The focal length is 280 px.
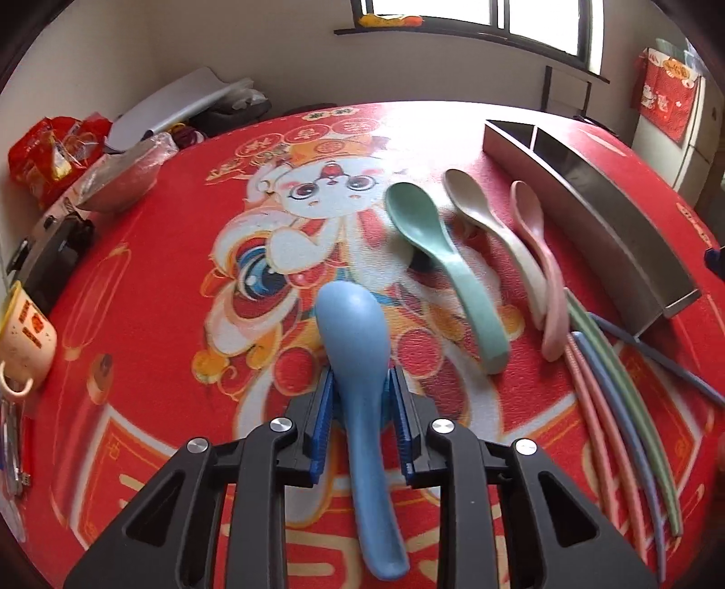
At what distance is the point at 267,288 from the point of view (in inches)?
6.86

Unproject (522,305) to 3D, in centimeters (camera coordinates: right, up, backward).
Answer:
(9.8, -0.2, -14.9)

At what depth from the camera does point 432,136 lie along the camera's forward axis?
0.999 ft

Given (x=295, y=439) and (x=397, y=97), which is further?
(x=397, y=97)

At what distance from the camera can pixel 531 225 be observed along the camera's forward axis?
0.174 m

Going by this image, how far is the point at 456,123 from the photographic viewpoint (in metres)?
0.341

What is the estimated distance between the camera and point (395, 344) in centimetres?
14.3

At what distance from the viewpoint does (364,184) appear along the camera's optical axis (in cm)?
23.8

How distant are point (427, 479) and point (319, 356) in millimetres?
90

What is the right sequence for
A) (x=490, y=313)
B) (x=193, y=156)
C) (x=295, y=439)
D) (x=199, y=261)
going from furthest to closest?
(x=193, y=156), (x=199, y=261), (x=490, y=313), (x=295, y=439)

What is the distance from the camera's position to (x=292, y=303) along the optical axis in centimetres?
16.5

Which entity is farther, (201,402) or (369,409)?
(201,402)

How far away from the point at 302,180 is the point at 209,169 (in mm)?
181

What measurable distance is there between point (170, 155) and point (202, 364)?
0.390 metres

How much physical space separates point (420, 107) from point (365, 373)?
48.0 cm

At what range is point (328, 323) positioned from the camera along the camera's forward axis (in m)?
0.118

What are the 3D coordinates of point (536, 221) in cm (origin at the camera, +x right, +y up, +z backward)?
(13.6, 6.2, -17.8)

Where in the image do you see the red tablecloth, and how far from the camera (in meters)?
(150, 317), 0.171 meters
